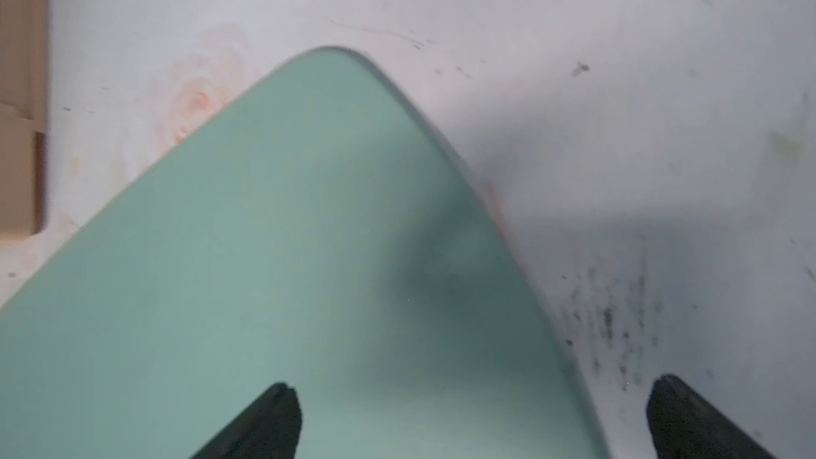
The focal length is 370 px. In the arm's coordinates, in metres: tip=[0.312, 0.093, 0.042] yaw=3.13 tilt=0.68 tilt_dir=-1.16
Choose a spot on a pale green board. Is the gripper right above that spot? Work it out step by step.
Pale green board: at (301, 255)
Going straight down, the gripper lands at: (493, 354)
Error right in the picture: about -0.082 m
Error up in the picture: about 0.029 m
Picture right, in the arm's axes = (cos(yaw), sin(yaw)) = (cos(3.13), sin(3.13)) = (-1.000, 0.012)
Picture up, in the arm's axes = (-sin(yaw), cos(yaw)) = (-0.012, -1.000)
Move = error right * picture right + error up * picture up = -0.082 * (-1.000, 0.012) + 0.029 * (-0.012, -1.000) = (0.082, -0.030) m
New position = tip + move = (0.312, 0.093) + (0.082, -0.030) = (0.394, 0.063) m
Distance to move = sqrt(0.082^2 + (-0.030)^2) = 0.087 m
Lined up (within 0.02 m)? 0.087 >= 0.02, so no
